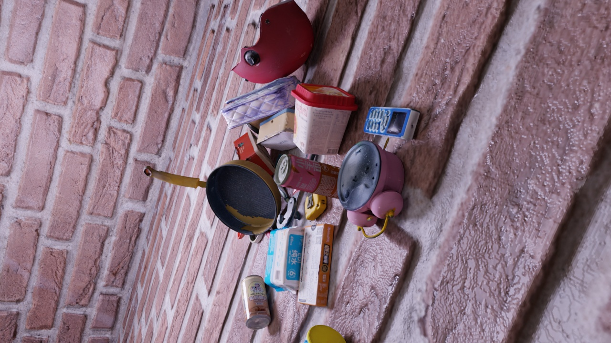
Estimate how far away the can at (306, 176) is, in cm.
78.1
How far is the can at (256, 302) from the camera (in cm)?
102.1
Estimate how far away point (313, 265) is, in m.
0.833
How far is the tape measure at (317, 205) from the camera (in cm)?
90.1
